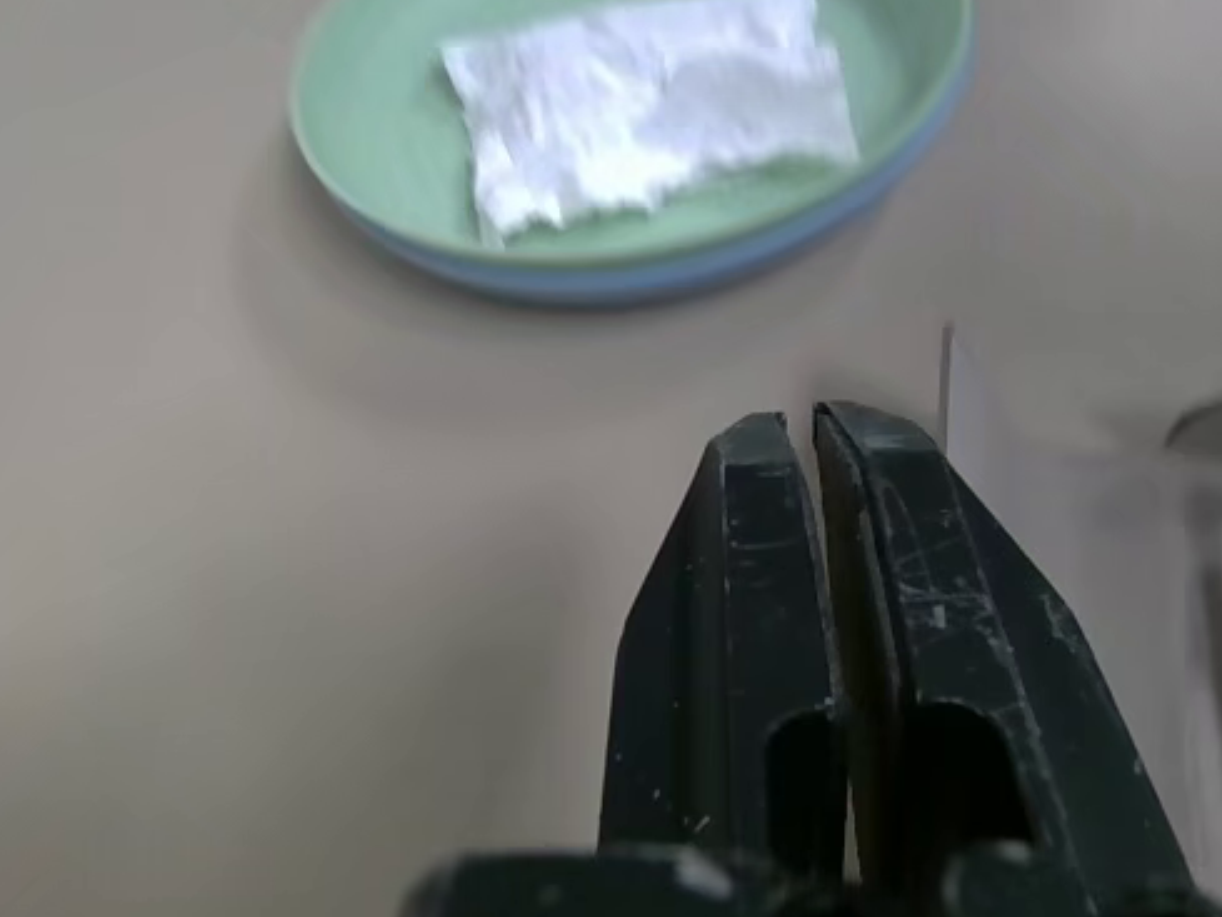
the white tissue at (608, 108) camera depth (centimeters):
28
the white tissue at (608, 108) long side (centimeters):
11
